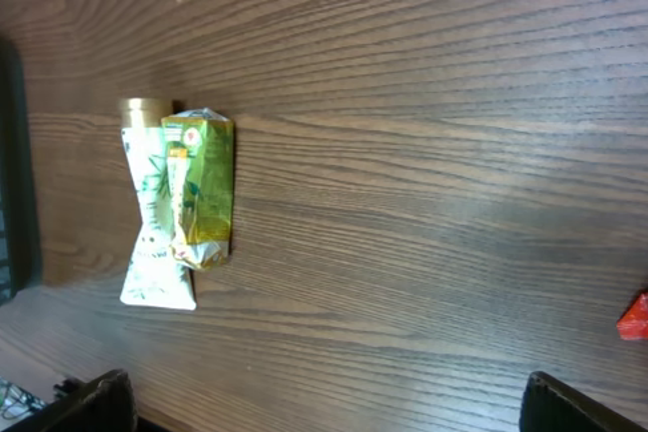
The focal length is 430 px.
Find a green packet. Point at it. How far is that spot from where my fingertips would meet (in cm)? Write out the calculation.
Where the fingertips would meet: at (325, 395), depth ≈ 9.5 cm
Green packet: at (198, 130), depth ≈ 35.7 cm
Ahead = object depth - fingertip depth = 35.7 - 9.5 = 26.2 cm
Right of the fingertips ≈ -10.5 cm
Down from the fingertips ≈ -12.3 cm
Distance = sqrt(ahead^2 + right^2 + down^2) = sqrt(26.2^2 + (-10.5)^2 + (-12.3)^2) = 30.8 cm
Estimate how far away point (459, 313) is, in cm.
31.9
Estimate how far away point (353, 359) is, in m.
0.372
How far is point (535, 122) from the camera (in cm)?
27.4
